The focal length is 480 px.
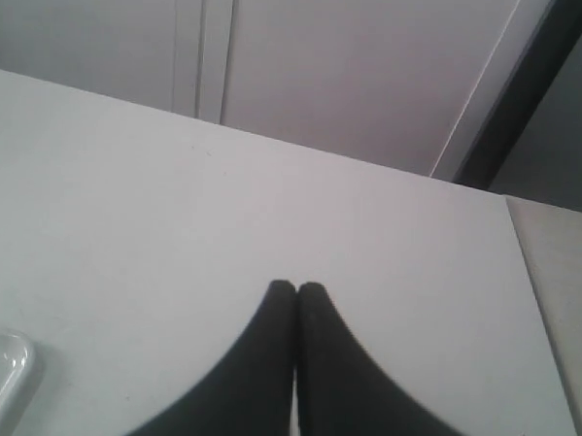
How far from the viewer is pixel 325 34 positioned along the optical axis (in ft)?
3.256

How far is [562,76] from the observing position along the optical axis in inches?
35.39

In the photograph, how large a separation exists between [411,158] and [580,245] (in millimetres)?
563

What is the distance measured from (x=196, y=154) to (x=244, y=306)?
24.3 cm

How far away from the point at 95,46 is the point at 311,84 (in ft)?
1.691

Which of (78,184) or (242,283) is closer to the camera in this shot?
(242,283)

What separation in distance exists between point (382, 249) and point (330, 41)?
1.971 feet

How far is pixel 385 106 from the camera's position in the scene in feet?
3.522

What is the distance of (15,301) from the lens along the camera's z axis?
437 mm

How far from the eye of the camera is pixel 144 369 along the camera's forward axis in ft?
1.353

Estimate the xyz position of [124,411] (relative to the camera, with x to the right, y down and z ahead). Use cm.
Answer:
(-12.9, 15.0, 38.6)

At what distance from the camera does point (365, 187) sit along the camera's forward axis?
0.640 meters

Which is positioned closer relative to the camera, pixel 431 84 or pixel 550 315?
pixel 550 315

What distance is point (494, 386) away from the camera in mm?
458

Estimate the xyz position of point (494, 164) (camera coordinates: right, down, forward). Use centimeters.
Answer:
(45.8, -12.1, 107.6)

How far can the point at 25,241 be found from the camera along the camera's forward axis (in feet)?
1.592

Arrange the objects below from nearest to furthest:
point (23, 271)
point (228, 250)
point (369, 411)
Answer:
1. point (369, 411)
2. point (23, 271)
3. point (228, 250)

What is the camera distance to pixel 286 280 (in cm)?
50.4

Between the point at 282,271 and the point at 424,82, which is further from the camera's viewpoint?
the point at 424,82

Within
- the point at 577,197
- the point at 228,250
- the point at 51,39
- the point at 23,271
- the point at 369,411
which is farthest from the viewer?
the point at 51,39

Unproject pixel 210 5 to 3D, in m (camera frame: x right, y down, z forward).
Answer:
(-0.170, -0.449, 0.997)

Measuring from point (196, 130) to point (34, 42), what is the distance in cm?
74.5

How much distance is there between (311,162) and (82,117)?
314mm
